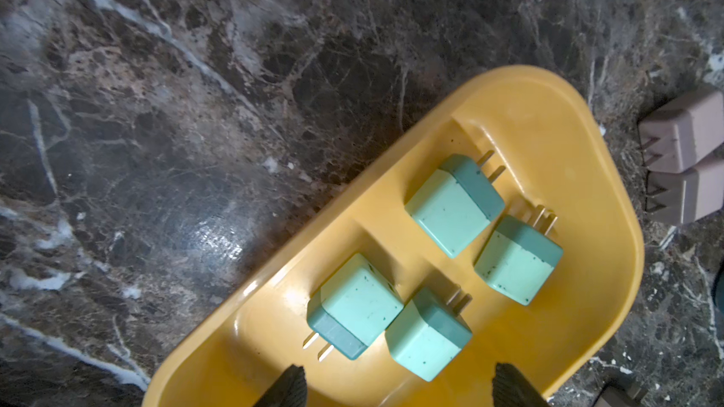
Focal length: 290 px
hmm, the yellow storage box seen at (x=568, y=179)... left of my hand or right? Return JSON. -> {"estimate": "right"}
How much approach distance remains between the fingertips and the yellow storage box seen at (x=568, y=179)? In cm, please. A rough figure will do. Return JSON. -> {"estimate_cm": 9}
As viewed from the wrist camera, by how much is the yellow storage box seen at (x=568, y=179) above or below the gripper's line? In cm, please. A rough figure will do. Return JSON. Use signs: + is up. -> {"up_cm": 3}
